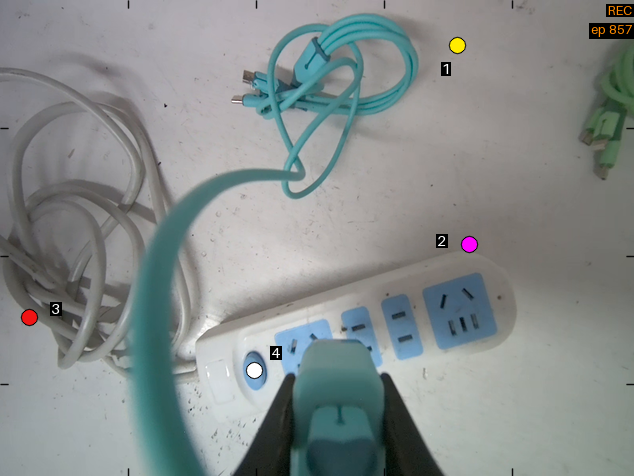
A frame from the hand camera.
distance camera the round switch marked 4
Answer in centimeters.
16.3 centimeters
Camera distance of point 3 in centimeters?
22.5 centimeters
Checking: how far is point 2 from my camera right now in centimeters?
16.8 centimeters
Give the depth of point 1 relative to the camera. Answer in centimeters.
16.6 centimeters
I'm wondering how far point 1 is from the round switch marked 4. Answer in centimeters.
23.1 centimeters
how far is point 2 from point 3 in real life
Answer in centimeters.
33.1 centimeters
